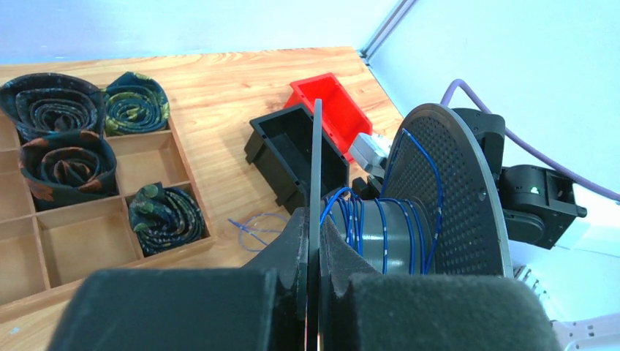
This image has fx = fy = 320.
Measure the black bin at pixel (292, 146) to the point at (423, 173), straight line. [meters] Looks like 0.448 m.
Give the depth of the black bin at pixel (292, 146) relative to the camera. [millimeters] That's 608 mm.
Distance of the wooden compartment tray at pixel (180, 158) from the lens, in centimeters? 44.5 cm, roughly.
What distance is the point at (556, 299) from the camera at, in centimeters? Roughly 77.4 cm.
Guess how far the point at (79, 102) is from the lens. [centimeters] Close to 40.8 cm.
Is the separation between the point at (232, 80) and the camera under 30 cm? no
